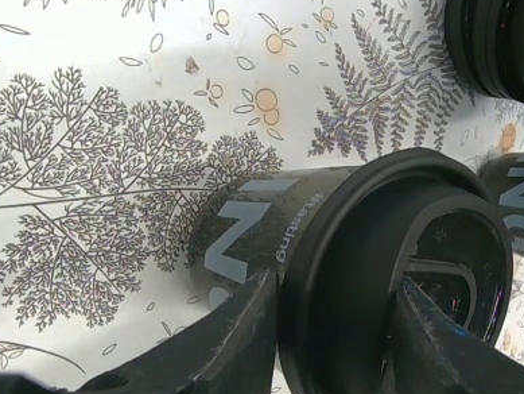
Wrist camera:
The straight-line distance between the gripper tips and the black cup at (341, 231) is 2 cm.
